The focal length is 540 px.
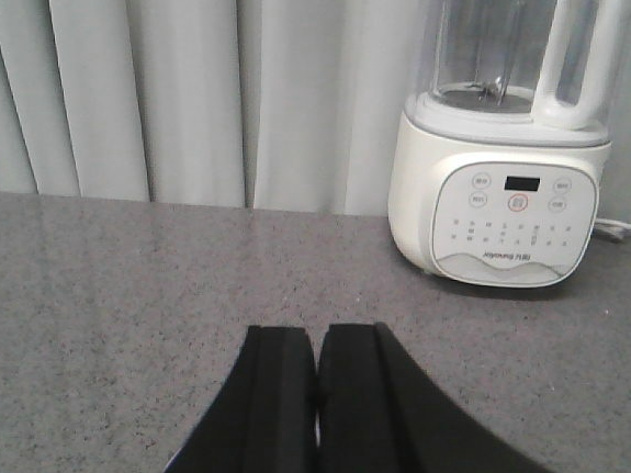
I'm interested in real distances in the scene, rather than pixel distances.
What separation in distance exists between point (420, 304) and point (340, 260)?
4.41 inches

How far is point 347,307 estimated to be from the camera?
1.771ft

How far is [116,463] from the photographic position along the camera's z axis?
0.375m

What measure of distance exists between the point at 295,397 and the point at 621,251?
2.272 feet

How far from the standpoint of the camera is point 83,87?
0.668 metres

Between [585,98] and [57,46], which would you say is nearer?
[585,98]

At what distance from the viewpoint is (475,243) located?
1.737 ft

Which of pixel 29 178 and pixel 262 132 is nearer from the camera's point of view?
pixel 262 132

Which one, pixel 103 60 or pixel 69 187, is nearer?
pixel 103 60

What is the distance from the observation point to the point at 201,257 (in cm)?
61.5

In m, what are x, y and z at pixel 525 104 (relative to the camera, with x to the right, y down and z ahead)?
(0.209, -0.132, 0.540)

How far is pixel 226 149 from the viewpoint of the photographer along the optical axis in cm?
70.1

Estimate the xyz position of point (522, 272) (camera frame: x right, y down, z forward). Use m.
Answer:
(0.205, 0.036, 0.541)

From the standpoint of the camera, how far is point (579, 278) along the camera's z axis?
608 millimetres

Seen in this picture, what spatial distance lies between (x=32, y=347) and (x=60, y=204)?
11.64 inches

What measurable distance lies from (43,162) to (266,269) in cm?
35.8

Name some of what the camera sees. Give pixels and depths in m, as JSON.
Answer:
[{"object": "blender", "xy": [509, 182], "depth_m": 0.500}]

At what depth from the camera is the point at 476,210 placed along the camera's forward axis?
0.514m
